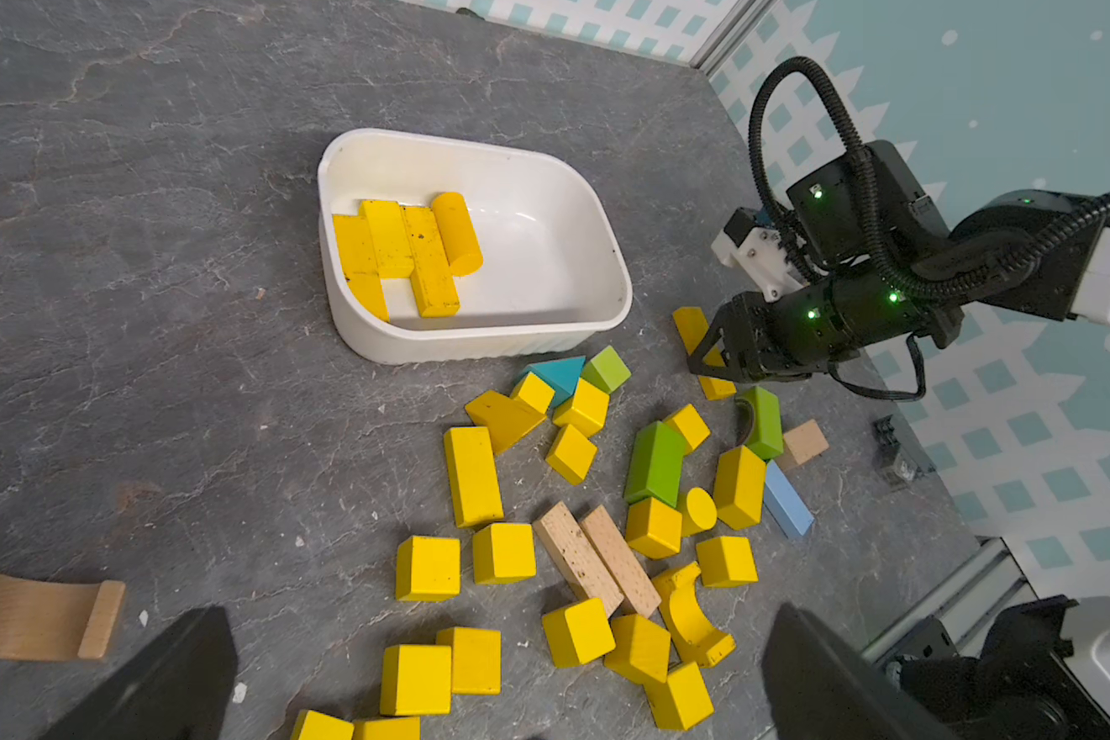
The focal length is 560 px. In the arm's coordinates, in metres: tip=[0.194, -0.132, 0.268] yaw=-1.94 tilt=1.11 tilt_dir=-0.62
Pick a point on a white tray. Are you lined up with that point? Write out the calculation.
White tray: pixel (550, 288)
Spot straight below the gripper: (269, 695)
Offset right in the image ≈ 0.183 m
Offset up in the image ≈ 0.298 m
Image right, in the arm's axes = (cos(yaw), sin(yaw)) = (cos(-1.94), sin(-1.94)) = (-0.361, -0.933)
Image up, in the arm's axes = (-sin(yaw), cos(yaw)) = (0.933, -0.361)
Move = offset right × image right + offset up × image up = 0.183 × (-0.361, -0.933) + 0.298 × (0.933, -0.361) = (0.212, -0.278) m
New position = tip + move = (0.194, -0.132) + (0.212, -0.278) = (0.406, -0.410) m
Length of the move = √(0.212² + (-0.278)²) = 0.350 m
Lined up (within 0.02 m)? 0.350 ≥ 0.02, so no
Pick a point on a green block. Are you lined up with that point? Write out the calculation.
Green block: pixel (657, 449)
Spot straight below the gripper: (269, 695)
Offset right in the image ≈ 0.257 m
Offset up in the image ≈ 0.158 m
Image right, in the arm's axes = (cos(yaw), sin(yaw)) = (cos(-1.94), sin(-1.94)) = (-0.361, -0.933)
Image up, in the arm's axes = (-sin(yaw), cos(yaw)) = (0.933, -0.361)
Move = offset right × image right + offset up × image up = 0.257 × (-0.361, -0.933) + 0.158 × (0.933, -0.361) = (0.055, -0.297) m
New position = tip + move = (0.194, -0.132) + (0.055, -0.297) = (0.249, -0.429) m
Length of the move = √(0.055² + (-0.297)²) = 0.302 m
Lined up (within 0.02 m)? 0.302 ≥ 0.02, so no
